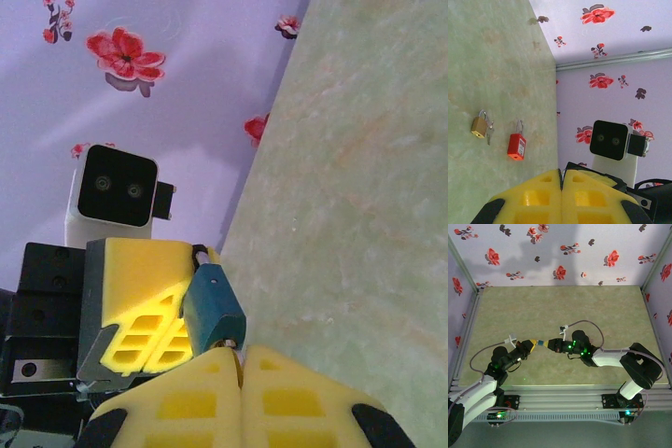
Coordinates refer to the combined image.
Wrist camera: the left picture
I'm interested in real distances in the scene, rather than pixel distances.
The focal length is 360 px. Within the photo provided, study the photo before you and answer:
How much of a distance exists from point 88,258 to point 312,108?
34.8 cm

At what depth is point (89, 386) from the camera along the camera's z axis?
15.7 centimetres

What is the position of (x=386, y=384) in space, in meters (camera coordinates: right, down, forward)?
(0.106, 0.104, 0.231)

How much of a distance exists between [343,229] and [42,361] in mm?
247

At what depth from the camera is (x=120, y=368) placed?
0.488ft

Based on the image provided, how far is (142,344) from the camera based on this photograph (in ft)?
0.464

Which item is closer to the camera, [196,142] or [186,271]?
[186,271]

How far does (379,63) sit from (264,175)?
0.212m

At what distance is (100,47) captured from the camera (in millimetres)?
549

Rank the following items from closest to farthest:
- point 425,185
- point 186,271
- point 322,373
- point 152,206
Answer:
point 186,271
point 152,206
point 425,185
point 322,373

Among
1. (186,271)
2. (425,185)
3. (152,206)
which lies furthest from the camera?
(425,185)

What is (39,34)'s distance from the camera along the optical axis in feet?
1.722

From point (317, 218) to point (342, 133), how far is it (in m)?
0.088

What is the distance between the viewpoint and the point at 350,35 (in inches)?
15.46

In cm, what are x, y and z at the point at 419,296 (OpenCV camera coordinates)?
(12.4, 4.6, 22.6)

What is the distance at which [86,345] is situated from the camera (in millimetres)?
139

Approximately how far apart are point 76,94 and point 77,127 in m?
0.048

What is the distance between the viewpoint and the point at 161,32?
0.565m

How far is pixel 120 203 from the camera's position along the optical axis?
20.4 cm

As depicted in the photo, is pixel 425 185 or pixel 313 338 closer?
pixel 425 185

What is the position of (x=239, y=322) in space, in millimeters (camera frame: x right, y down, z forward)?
(4, 26, 97)

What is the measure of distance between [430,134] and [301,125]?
0.206 metres
